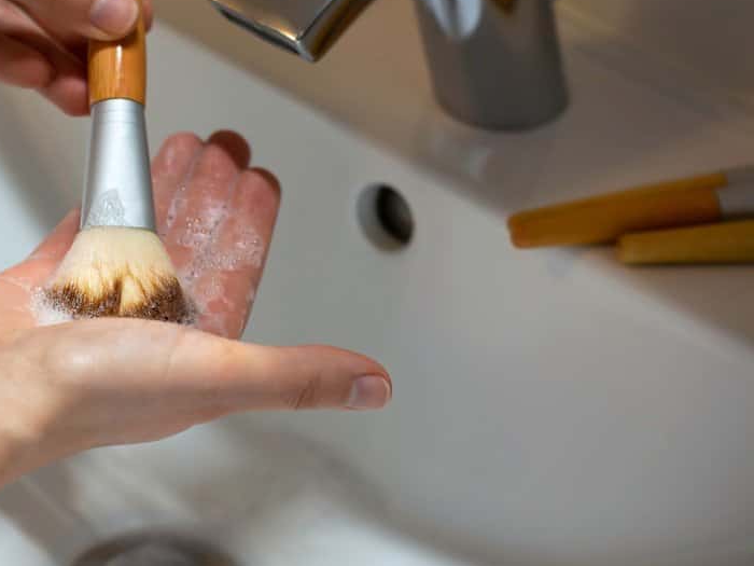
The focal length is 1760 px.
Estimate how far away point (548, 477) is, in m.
0.646
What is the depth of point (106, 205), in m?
0.610
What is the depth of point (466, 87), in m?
0.692
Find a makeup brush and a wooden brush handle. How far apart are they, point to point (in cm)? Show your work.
Makeup brush: pixel (119, 173), depth ≈ 61.2 cm
Wooden brush handle: pixel (613, 218), depth ≈ 62.4 cm
Gap in the image plane ≈ 17.6 cm
Depth gap = 62.4 - 61.2 = 1.2 cm
Straight-line distance = √(gap in the image plane² + depth gap²) = √(17.6² + 1.2²) = 17.6 cm
